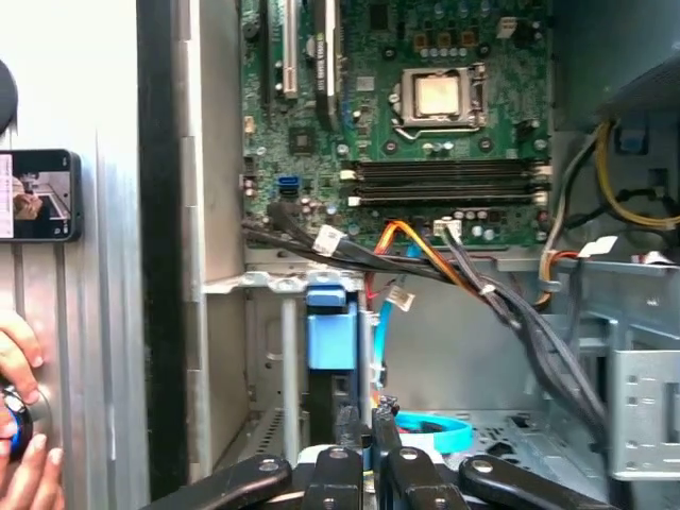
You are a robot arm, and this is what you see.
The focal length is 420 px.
Q1. The spot at (41, 152) is how far from the camera? Answer in millimetres. Format: JSON
A1. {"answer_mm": 355}

Q2. distance from camera to the spot at (267, 108)? Answer in millimetres. Format: JSON
A2. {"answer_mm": 339}

Q3. how far apart the spot at (107, 153) and the spot at (123, 247)
Answer in millimetres. Format: JSON
A3. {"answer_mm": 83}

Q4. Where along the depth axis is the spot at (532, 219), counting from the camera? Answer in millimetres. Format: JSON
A4. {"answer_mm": 334}

Q5. The spot at (123, 247): less than 200 millimetres from camera? Format: JSON
A5. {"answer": false}

Q6. what depth is the spot at (533, 75) at
Answer in millimetres. Format: JSON
A6. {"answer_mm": 330}

